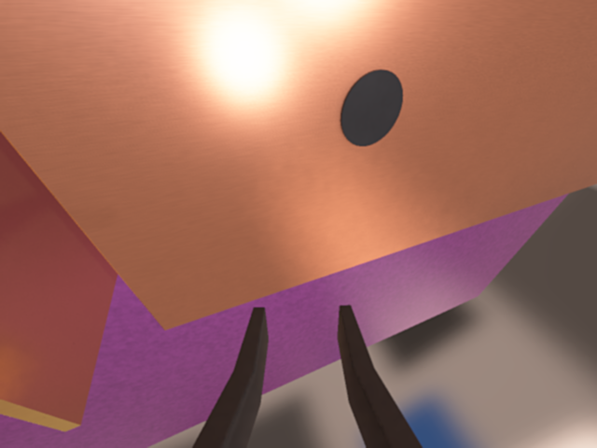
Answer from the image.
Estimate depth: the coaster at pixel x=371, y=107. 321 millimeters
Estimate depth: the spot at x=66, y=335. 371 millimeters
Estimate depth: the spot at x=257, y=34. 230 millimeters
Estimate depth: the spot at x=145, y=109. 233 millimeters
